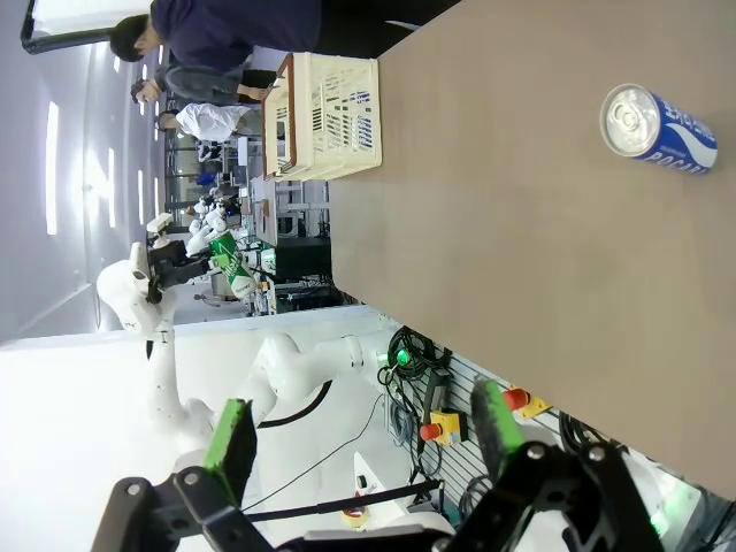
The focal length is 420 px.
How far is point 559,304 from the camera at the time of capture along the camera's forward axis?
47.8cm

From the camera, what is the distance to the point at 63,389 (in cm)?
164.7

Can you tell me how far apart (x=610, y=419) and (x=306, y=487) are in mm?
2137

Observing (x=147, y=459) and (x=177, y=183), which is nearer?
(x=147, y=459)

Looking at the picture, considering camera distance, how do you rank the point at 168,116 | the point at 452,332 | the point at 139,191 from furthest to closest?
the point at 139,191 → the point at 168,116 → the point at 452,332

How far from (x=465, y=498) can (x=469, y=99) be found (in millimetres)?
890

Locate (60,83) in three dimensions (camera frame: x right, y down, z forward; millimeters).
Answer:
(-2593, -1702, 2520)

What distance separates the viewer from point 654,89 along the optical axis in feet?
1.009

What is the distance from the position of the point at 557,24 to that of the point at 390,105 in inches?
18.44

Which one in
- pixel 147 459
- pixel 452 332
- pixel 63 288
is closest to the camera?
pixel 452 332

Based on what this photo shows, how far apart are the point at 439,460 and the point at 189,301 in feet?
18.456

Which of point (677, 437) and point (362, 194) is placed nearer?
point (677, 437)

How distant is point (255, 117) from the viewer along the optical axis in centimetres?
335.9

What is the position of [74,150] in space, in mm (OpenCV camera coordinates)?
(-2700, -1240, 3014)

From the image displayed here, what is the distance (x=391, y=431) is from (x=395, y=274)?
0.709 m

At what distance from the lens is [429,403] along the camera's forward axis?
3.245 feet

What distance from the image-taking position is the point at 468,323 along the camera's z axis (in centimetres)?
66.2

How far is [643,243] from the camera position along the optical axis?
1.165ft

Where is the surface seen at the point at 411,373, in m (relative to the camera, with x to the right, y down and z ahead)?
(0.116, 0.233, 1.065)

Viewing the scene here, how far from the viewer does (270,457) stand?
2.096m

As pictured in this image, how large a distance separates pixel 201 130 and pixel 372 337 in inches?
115.59

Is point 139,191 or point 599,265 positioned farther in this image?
point 139,191

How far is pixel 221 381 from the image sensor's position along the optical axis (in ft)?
6.365
